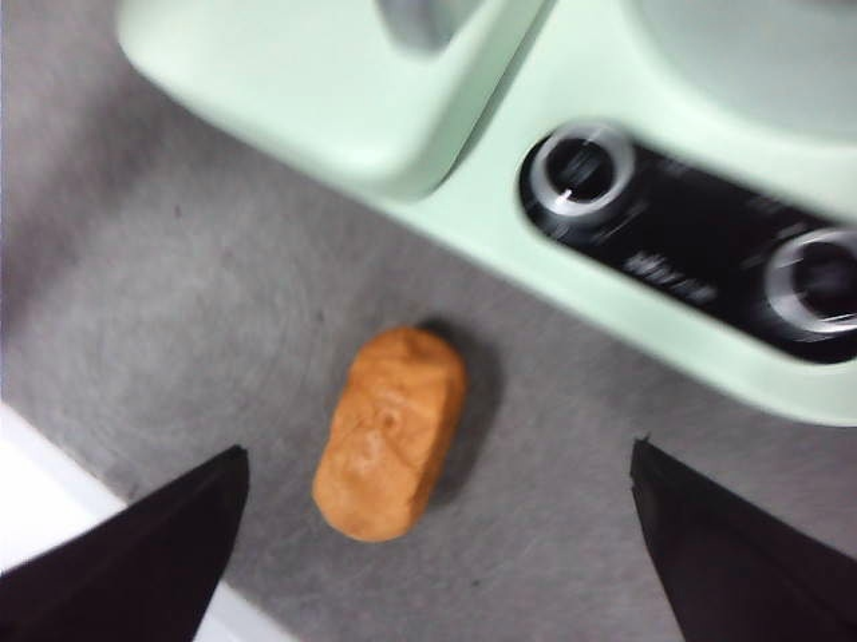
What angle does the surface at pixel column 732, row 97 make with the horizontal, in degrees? 89°
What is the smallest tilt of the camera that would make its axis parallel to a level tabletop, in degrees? 72°
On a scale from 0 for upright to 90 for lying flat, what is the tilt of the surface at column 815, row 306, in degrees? 88°
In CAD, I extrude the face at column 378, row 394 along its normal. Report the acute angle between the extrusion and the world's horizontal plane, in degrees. 83°
